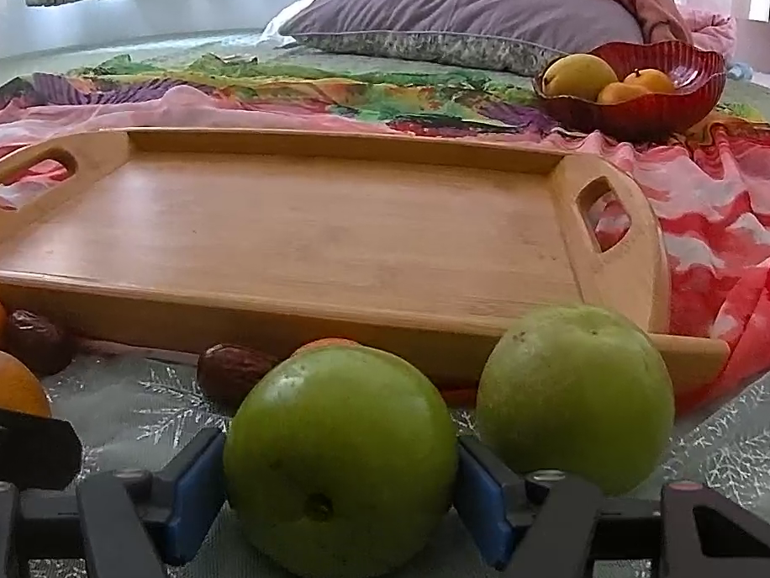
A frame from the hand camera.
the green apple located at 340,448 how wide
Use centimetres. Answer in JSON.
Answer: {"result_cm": 4.6}
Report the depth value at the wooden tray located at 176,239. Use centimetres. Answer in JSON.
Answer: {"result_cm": 31.2}
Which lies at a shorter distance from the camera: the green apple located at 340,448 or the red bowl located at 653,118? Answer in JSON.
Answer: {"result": "green apple"}
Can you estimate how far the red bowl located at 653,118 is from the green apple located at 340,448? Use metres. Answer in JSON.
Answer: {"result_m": 0.551}
